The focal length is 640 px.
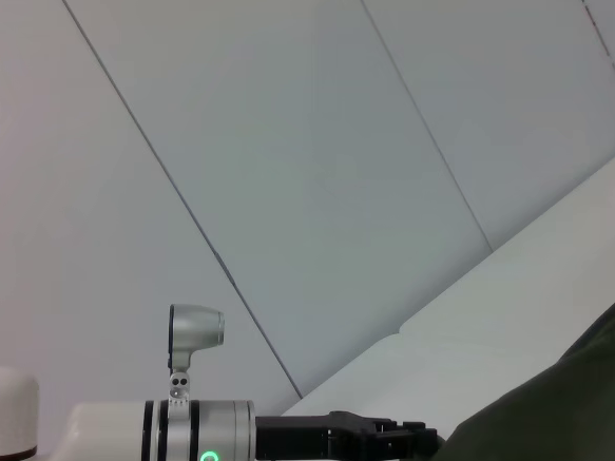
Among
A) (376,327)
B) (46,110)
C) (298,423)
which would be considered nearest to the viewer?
(298,423)

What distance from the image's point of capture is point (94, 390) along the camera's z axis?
785 millimetres

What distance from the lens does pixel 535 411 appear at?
52.7 cm

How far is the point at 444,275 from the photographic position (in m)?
0.99

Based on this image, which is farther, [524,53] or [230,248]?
[524,53]

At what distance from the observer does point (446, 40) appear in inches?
39.07

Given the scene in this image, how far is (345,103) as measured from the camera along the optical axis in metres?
0.93

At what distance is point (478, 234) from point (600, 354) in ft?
1.53

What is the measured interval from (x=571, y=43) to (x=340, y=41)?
427 millimetres

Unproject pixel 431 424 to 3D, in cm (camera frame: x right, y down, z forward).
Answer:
(12.0, 18.8, 62.1)

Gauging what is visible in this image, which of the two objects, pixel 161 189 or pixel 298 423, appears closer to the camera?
pixel 298 423

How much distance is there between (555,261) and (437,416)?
31.3cm

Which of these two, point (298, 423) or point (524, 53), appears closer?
point (298, 423)

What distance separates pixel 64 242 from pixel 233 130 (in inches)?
10.12

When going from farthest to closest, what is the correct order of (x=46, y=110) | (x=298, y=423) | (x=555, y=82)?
(x=555, y=82)
(x=46, y=110)
(x=298, y=423)

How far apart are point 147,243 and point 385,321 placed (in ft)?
1.20

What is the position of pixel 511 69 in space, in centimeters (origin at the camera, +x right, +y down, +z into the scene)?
(32.8, -26.0, 103.9)

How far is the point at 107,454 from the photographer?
42.6 centimetres

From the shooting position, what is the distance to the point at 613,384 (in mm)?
517

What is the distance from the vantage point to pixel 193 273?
0.84 metres

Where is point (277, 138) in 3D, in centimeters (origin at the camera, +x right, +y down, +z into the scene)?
(-4.1, -12.7, 88.3)

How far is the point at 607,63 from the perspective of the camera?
110.5cm
